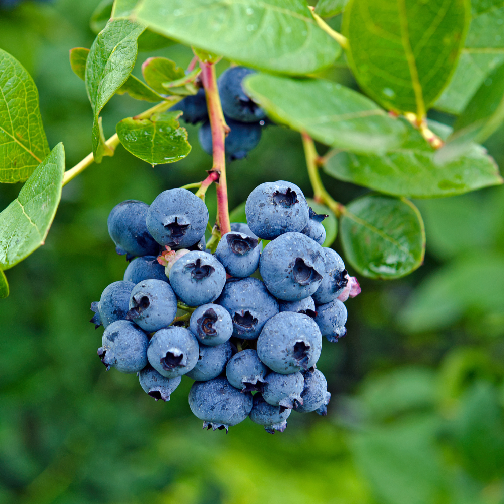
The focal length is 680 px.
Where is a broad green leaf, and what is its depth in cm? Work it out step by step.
Position in the image: (326, 111)
Edges: (243, 84), (400, 138)
Span in the image = √((400 - 243)² + (138 - 84)²) = 166 px
True span ≈ 3.3 cm
Distance from the camera = focal length × true span / span in the image = 680 × 3.3 / 166 = 13.5 cm
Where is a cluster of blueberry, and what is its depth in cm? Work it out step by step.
Position in the image: (226, 305)
Edges: (117, 251), (337, 339)
Span in the image = √((337 - 117)² + (339 - 251)²) = 237 px
True span ≈ 5.5 cm
Distance from the camera = focal length × true span / span in the image = 680 × 5.5 / 237 = 15.8 cm
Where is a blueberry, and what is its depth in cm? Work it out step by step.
Position in the image: (292, 266)
Edges: (281, 299), (302, 234)
Span in the image = √((302 - 281)² + (299 - 234)²) = 68 px
True span ≈ 1.5 cm
Distance from the camera = focal length × true span / span in the image = 680 × 1.5 / 68 = 15.0 cm
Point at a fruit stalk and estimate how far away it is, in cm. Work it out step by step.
Position in the image: (217, 141)
Edges: (208, 63), (227, 232)
Span in the image = √((227 - 208)² + (232 - 63)²) = 170 px
True span ≈ 4.4 cm
Distance from the camera = focal length × true span / span in the image = 680 × 4.4 / 170 = 17.6 cm
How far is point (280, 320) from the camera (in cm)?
15.6
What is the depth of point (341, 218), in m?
0.232
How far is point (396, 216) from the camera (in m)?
0.213
